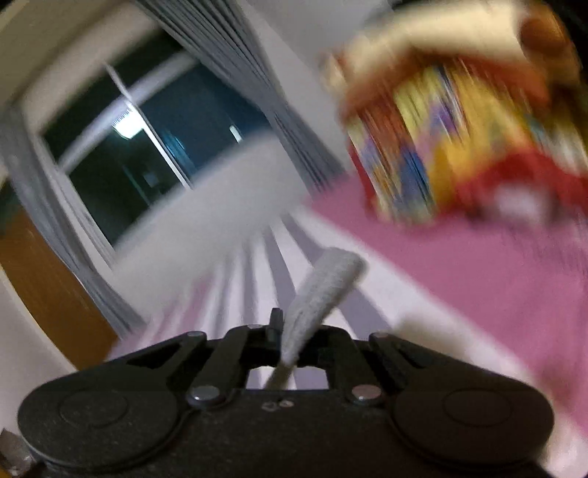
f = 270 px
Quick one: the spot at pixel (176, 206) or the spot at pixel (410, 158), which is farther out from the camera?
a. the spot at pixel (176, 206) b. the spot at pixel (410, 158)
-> a. the spot at pixel (176, 206)
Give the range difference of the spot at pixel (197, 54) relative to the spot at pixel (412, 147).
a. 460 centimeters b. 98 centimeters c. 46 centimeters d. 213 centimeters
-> b. 98 centimeters
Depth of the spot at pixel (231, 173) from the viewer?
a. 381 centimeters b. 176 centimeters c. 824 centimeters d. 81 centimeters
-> b. 176 centimeters
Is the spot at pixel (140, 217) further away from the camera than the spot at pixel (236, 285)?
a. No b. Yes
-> b. Yes
